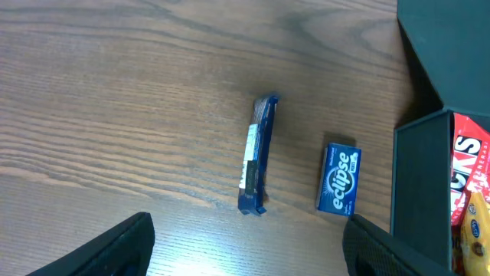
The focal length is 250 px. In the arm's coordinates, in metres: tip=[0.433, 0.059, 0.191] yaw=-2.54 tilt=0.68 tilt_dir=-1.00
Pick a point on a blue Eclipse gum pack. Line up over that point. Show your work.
Blue Eclipse gum pack: pixel (338, 188)
Where the gripper would land: (241, 206)
Error right in the image ≈ 0.105 m
Error up in the image ≈ 0.019 m
Image right, in the arm's axes = (cos(yaw), sin(yaw)) = (cos(-2.54), sin(-2.54)) = (-0.824, -0.566)
Image up, in the arm's axes = (-sin(yaw), cos(yaw)) = (0.566, -0.824)
Move = error right × image right + error up × image up = 0.105 × (-0.824, -0.566) + 0.019 × (0.566, -0.824) = (-0.076, -0.075) m
New position = tip + move = (0.433, 0.059) + (-0.076, -0.075) = (0.357, -0.016) m
Distance to move = √((-0.076)² + (-0.075)²) = 0.107 m
Lined up to begin with (within 0.02 m)? 0.107 ≥ 0.02, so no
